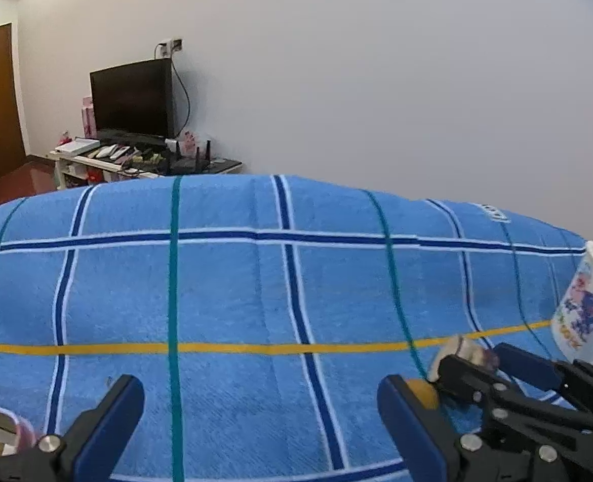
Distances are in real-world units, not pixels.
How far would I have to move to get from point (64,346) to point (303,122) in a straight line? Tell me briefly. The distance of point (64,346) from point (303,122) is about 123.4 cm.
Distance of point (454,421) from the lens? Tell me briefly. Point (454,421) appears at a camera distance of 14.7 cm.
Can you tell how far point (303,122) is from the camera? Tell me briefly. Measured from the camera, point (303,122) is 123.0 cm away.
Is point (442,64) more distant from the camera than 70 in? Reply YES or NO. NO
